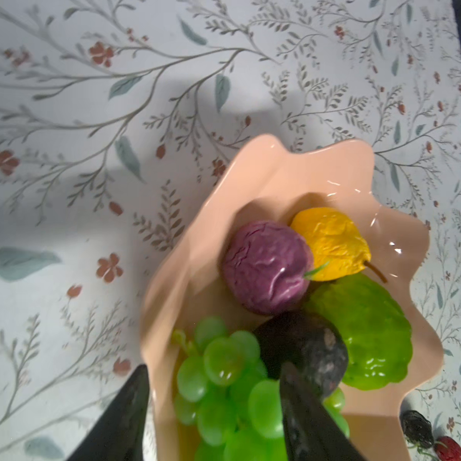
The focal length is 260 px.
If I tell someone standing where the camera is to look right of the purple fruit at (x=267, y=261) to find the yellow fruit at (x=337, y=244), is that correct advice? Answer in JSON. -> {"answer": "yes"}
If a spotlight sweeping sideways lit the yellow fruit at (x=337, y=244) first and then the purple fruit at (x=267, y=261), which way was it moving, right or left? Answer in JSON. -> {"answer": "left"}
